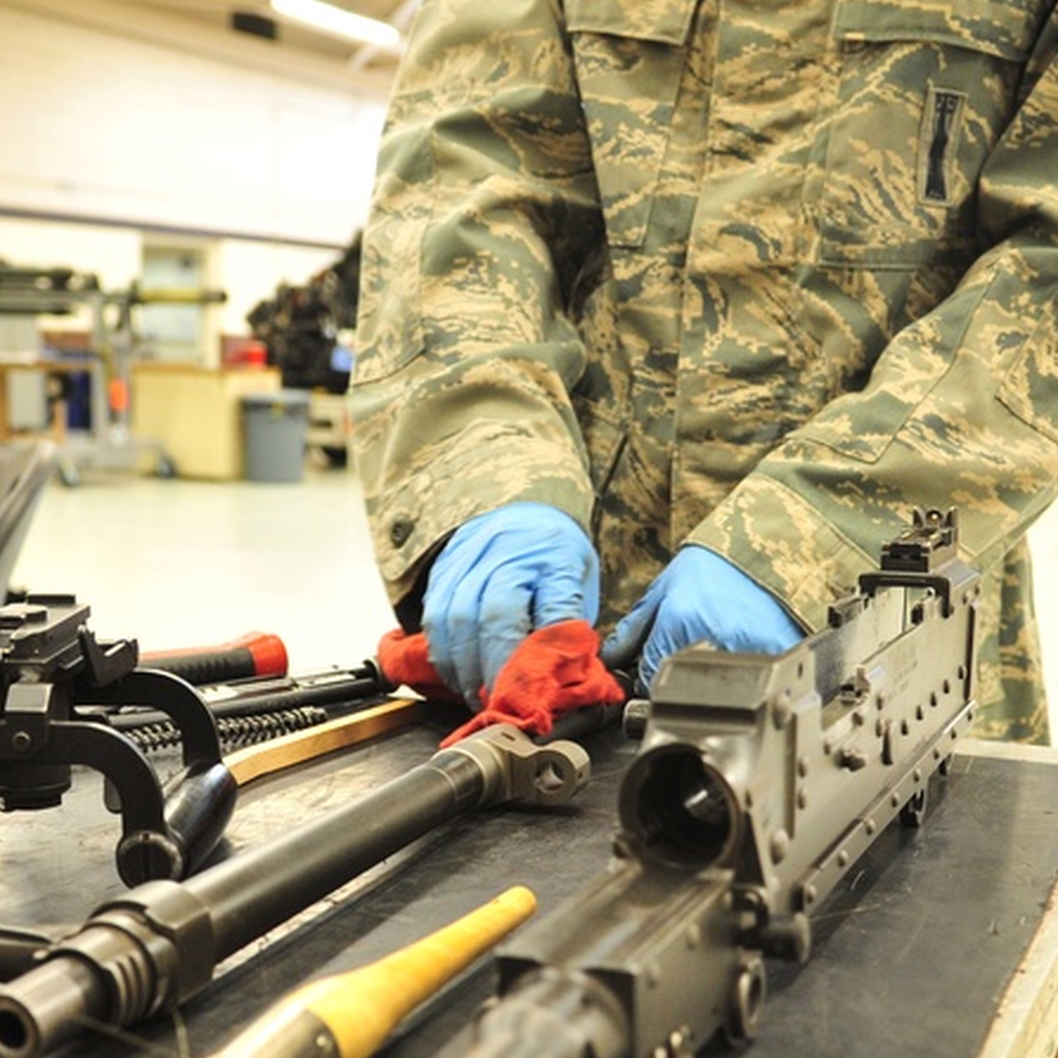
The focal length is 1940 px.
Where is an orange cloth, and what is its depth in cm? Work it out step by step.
Location: (521, 678)
Edges: (382, 673), (616, 680)
Span in the image = sqrt((616 - 382)**2 + (680 - 673)**2) = 234 px
Real span ~ 12.8 cm
Depth = focal length * real span / span in the image = 1940 * 12.8 / 234 = 106.1 cm
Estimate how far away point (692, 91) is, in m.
1.308
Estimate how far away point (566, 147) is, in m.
1.353
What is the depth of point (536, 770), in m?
0.996
